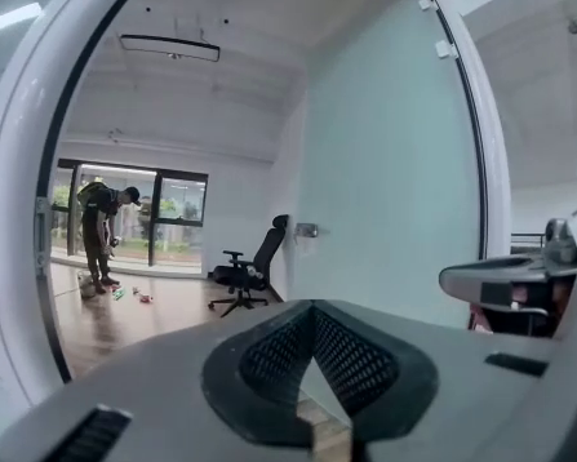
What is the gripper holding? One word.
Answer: Nothing
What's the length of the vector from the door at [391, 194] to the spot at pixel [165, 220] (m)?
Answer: roughly 3.80 m
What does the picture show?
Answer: A wide-angle view through a doorway into a bright room, where a person in a cap stands looking down at small items on the floor near a black office chair and large windows.
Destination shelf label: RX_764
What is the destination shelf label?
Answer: The destination shelf label is RX_764.
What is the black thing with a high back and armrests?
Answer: An office chair
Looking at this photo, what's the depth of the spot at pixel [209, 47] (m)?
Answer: roughly 1.54 m
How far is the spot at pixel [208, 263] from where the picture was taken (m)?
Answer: roughly 3.42 m
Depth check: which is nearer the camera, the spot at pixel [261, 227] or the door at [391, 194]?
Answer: the door at [391, 194]
